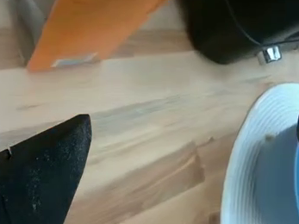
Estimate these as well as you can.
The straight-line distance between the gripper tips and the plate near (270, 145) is 20.9cm.
